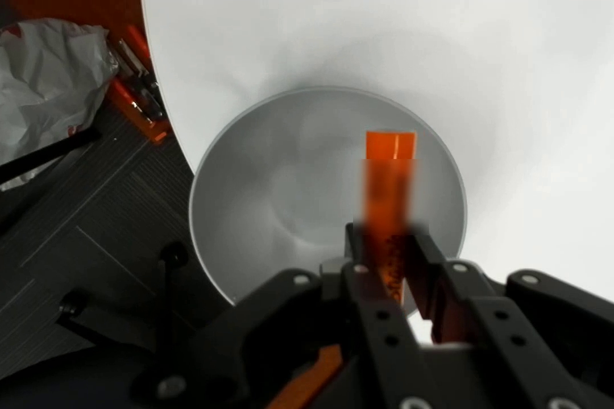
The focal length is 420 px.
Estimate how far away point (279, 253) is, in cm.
31.2
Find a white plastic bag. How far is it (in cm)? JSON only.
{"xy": [30, 77], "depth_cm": 78.6}
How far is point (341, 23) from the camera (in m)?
0.270
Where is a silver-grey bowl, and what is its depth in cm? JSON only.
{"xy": [276, 199], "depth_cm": 31.0}
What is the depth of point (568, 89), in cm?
28.0
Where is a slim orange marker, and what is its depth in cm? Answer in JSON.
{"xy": [389, 145], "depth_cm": 15.3}
